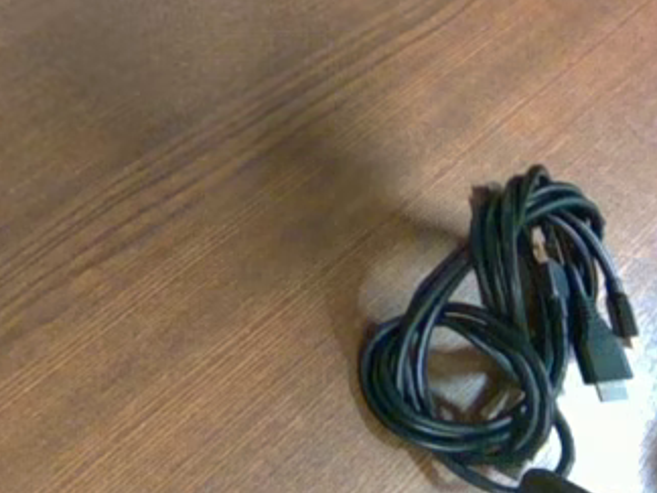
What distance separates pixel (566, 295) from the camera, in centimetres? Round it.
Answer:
around 33 centimetres
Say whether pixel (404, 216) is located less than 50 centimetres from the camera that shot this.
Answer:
yes
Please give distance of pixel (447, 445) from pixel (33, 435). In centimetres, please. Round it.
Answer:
around 19 centimetres
